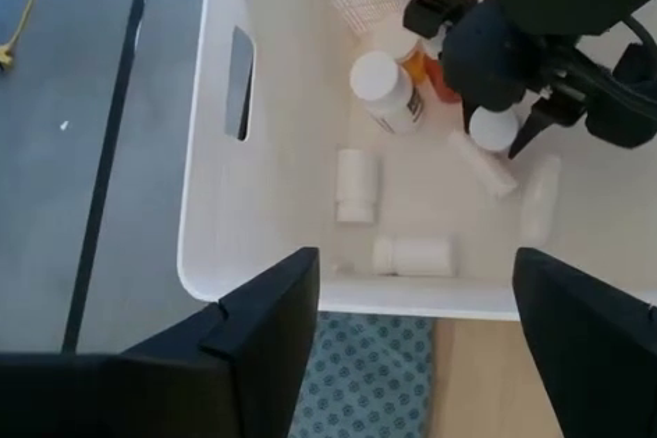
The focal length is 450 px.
Before I do anything, I need to know how wide the bottle @ x=384, y=89 is.
That'd be about 1.8in.
Determine the distance from the bottle @ x=384, y=89 to the small white roll @ x=542, y=187.
The distance is about 6.4in.
